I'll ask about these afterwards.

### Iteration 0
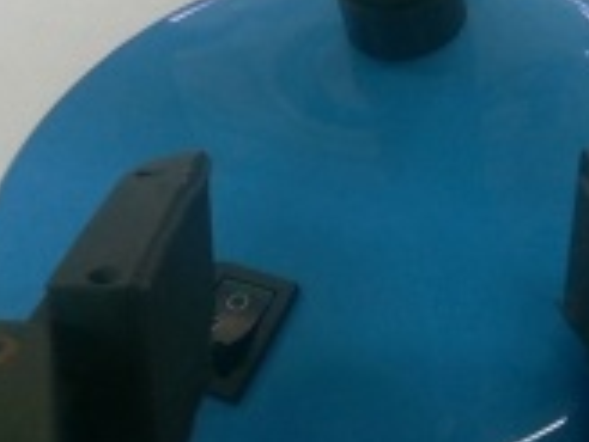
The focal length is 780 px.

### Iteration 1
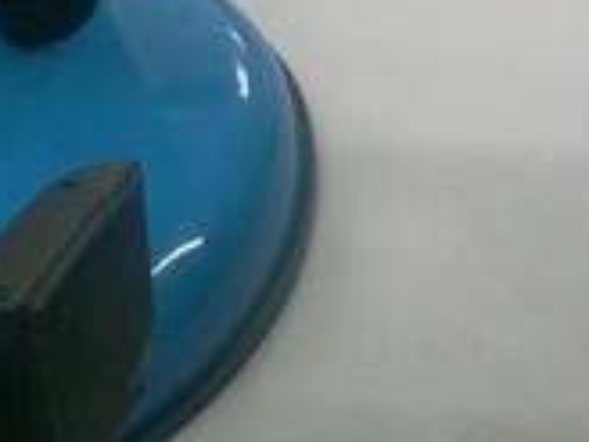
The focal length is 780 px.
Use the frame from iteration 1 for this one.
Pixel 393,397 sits 5.5 inches from the camera.
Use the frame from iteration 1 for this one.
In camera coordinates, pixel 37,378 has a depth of 2.8 inches.
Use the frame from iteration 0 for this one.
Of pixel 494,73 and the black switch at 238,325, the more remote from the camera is pixel 494,73.
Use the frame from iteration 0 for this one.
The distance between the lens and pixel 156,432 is 3.0 inches.
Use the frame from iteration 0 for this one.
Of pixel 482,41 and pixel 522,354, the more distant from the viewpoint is pixel 482,41.
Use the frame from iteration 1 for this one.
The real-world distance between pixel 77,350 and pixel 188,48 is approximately 4.0 inches.
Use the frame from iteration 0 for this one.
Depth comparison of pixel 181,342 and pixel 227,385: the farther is pixel 227,385.
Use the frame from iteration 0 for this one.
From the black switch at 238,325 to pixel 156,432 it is 1.6 inches.
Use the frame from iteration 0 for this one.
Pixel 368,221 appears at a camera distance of 5.0 inches.
